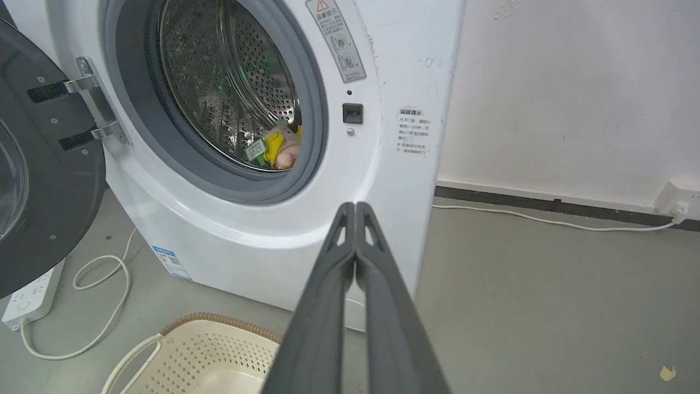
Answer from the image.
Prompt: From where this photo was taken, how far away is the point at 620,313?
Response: 559 mm.

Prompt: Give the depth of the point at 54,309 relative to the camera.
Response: 651 mm.

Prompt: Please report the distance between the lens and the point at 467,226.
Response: 807 mm.

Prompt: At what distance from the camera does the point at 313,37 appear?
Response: 262 mm.

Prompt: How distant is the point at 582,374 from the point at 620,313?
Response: 194 mm.

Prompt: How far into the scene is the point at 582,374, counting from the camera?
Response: 479 mm.

